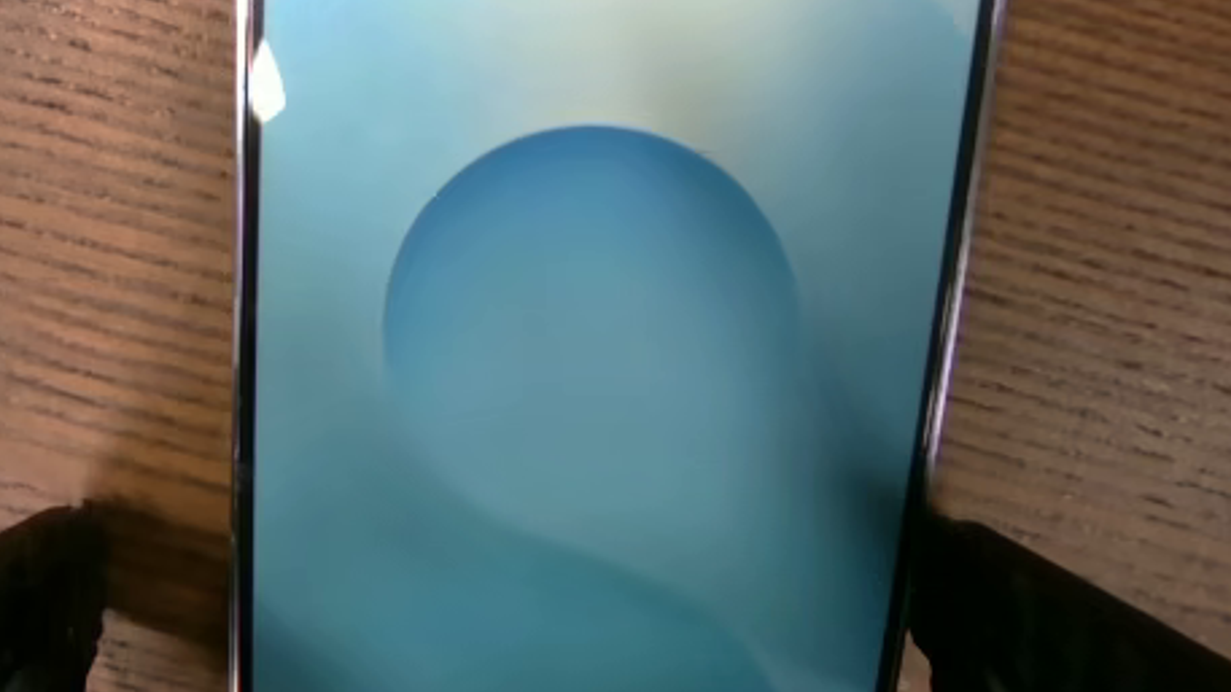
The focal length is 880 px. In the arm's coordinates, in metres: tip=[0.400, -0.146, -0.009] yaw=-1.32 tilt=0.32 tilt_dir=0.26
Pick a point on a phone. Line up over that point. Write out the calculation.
Phone: pixel (602, 305)
Spot straight below the gripper: (515, 562)
Gap right in the picture ≈ 0.009 m
Gap up in the picture ≈ 0.030 m
Picture right, in the arm's axes = (cos(yaw), sin(yaw)) = (cos(-1.32), sin(-1.32)) = (0.248, -0.969)
Picture up, in the arm's axes = (-sin(yaw), cos(yaw)) = (0.969, 0.248)
Move = gap right × picture right + gap up × picture up = 0.009 × (0.248, -0.969) + 0.030 × (0.969, 0.248) = (0.031, -0.001) m
Target = tip + move = (0.400, -0.146) + (0.031, -0.001) = (0.431, -0.147) m
Length of the move = √(0.031² + (-0.001)²) = 0.031 m
Lined up to begin with (within 0.02 m)? 0.031 ≥ 0.02, so no
